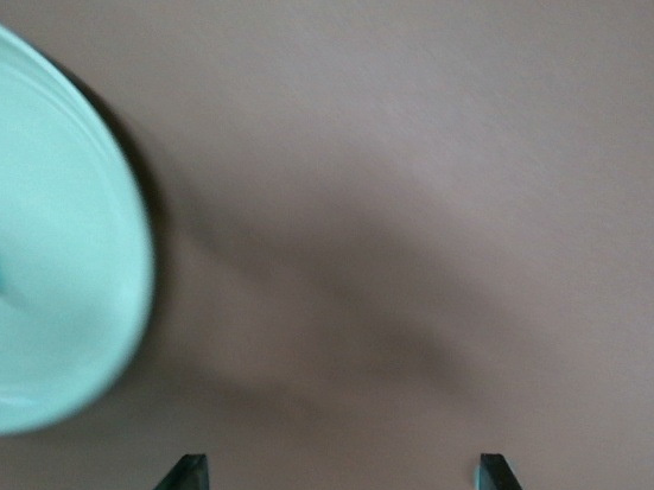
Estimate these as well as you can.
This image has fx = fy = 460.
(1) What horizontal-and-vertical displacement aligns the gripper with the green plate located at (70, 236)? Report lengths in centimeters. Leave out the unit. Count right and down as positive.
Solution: (-13.9, -8.3)
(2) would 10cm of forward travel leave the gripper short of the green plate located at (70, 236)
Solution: No
